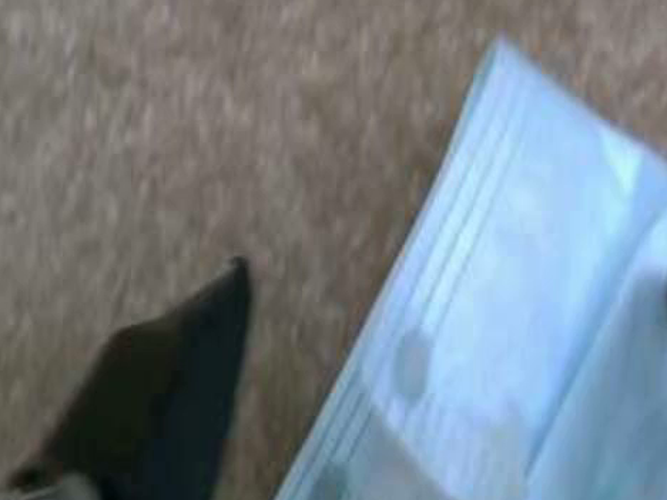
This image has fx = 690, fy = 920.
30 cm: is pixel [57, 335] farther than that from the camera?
No.
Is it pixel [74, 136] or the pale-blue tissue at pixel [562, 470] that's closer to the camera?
The pale-blue tissue at pixel [562, 470].
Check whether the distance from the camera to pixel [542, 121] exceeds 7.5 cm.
Yes.
